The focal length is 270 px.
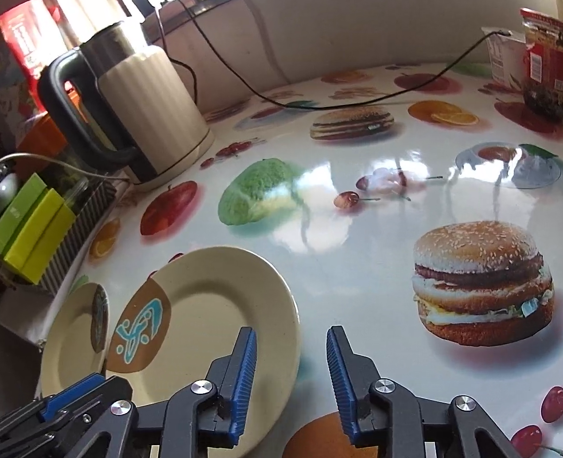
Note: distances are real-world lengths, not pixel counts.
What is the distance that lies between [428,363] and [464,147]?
190mm

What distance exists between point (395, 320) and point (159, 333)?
15.5 cm

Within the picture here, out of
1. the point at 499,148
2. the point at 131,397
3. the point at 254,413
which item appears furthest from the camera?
the point at 499,148

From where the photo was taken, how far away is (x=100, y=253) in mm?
300

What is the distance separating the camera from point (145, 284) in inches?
7.42

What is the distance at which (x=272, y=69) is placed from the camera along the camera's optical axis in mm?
442

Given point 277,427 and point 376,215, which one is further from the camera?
point 376,215

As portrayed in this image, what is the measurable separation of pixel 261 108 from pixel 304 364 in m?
0.382

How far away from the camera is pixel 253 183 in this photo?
259 millimetres

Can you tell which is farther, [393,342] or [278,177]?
[278,177]

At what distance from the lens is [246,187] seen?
0.258m

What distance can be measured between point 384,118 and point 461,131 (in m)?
0.086

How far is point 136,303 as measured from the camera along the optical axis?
0.182m

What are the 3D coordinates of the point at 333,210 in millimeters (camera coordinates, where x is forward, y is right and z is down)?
(197, 38, -14)

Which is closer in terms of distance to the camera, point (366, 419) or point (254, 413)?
point (366, 419)

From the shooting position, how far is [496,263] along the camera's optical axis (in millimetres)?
123

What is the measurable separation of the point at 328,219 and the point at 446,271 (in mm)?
90

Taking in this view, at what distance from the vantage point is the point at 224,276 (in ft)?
0.556

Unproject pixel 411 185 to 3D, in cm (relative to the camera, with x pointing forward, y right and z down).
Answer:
(18.8, 9.7, -3.5)

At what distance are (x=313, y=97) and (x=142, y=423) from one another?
41.1 cm

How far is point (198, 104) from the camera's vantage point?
498 mm

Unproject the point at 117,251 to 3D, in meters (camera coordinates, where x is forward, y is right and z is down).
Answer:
(0.282, -0.196, 0.021)

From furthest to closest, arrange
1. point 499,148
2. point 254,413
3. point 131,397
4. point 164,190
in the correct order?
point 164,190 > point 499,148 > point 131,397 > point 254,413
